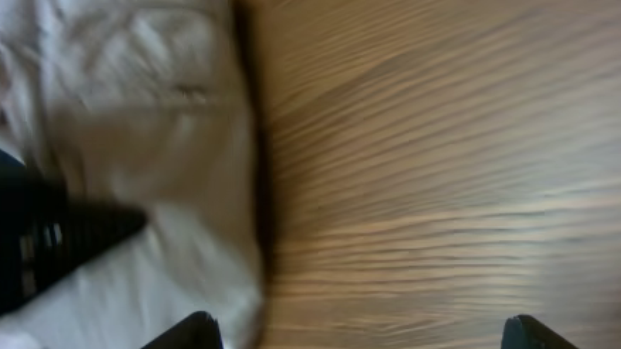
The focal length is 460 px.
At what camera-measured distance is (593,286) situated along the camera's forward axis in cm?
25.2

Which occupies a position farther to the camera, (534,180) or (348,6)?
(348,6)

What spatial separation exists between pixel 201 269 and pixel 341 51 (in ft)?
0.663

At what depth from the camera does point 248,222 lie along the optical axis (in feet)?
1.271

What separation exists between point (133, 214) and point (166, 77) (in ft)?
0.432

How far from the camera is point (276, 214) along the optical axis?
0.392 meters

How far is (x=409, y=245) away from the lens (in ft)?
1.053

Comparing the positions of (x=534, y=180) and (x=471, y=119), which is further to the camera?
(x=471, y=119)

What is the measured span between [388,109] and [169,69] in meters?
0.172

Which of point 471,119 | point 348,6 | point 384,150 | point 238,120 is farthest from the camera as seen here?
point 238,120

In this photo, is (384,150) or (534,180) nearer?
(534,180)

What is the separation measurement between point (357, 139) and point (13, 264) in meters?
0.225

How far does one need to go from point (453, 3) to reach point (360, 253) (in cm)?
19.4

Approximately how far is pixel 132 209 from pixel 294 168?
14.4cm

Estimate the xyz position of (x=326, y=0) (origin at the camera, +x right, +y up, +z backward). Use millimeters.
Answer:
(14, 144, -380)

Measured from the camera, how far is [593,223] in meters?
0.254

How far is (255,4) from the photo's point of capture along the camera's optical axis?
42.6cm

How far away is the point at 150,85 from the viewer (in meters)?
0.357

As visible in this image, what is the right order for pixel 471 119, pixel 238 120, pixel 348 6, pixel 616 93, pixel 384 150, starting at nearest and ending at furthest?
pixel 616 93 < pixel 471 119 < pixel 384 150 < pixel 348 6 < pixel 238 120

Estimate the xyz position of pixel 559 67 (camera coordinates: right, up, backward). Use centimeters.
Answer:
(15.6, 6.8, -27.2)

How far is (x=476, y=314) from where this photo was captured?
29.0 centimetres

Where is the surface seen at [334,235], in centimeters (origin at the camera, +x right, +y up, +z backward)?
(1.9, -4.7, -35.8)

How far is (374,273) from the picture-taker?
33.6cm
